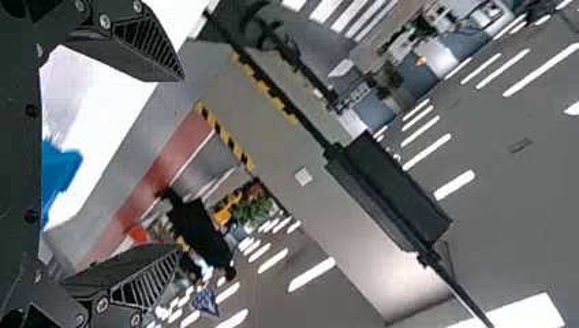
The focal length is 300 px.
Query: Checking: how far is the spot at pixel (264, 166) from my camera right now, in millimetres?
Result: 2646 millimetres
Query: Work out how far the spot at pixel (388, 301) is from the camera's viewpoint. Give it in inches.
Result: 102.0 inches
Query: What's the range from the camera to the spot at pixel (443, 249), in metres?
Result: 2.898 metres
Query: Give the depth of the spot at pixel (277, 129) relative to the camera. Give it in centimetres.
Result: 250.9 centimetres
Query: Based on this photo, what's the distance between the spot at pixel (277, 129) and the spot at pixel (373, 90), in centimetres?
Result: 1121.0 centimetres
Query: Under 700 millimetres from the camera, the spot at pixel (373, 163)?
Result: nope
